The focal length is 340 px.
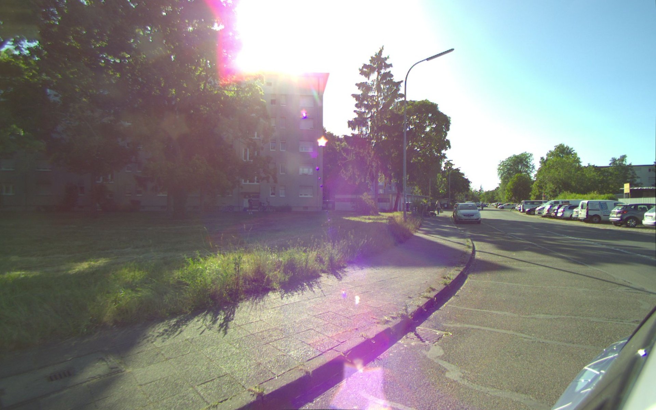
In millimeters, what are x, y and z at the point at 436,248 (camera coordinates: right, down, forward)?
(3533, 1434, 10621)

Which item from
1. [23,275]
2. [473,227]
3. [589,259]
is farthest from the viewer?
[473,227]

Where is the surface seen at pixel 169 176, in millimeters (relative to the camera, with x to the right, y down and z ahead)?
(-8100, -1240, 17855)

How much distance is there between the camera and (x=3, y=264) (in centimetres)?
632

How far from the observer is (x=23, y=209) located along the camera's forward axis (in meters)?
38.0

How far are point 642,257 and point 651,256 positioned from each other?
46 centimetres

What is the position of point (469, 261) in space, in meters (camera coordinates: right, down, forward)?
(3.72, 1.48, 8.62)

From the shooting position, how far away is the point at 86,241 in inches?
427

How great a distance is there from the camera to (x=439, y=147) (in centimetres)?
4011

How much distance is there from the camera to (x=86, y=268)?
610 centimetres

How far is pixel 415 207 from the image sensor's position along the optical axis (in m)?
29.9

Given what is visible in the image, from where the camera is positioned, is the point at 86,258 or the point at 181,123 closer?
the point at 86,258

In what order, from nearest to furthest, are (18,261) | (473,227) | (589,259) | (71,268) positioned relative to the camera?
(71,268) → (18,261) → (589,259) → (473,227)

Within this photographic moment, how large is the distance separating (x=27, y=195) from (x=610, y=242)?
50858mm

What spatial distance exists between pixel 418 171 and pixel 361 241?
103ft

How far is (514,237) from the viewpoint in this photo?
1482 centimetres

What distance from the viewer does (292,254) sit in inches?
304

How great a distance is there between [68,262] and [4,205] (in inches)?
1717

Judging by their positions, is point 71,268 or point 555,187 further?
point 555,187

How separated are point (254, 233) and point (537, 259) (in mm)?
10027

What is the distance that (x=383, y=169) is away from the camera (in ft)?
108

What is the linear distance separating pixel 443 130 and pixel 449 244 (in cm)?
3001

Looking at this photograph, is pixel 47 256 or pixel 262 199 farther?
pixel 262 199
